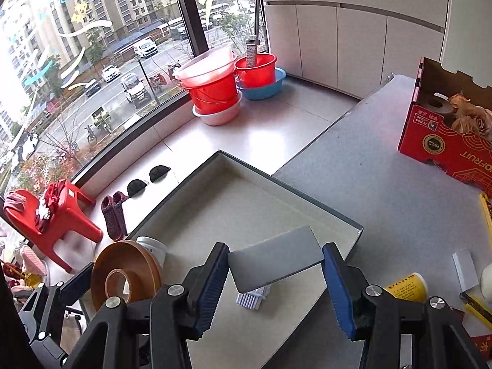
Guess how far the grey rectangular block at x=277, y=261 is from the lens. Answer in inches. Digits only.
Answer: 4.5
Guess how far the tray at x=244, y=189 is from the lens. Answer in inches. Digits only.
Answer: 11.2
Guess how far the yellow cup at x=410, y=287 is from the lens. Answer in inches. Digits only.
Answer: 6.2
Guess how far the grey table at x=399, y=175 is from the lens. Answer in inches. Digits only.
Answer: 10.6
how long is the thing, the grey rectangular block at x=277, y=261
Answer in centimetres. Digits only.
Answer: 5.0
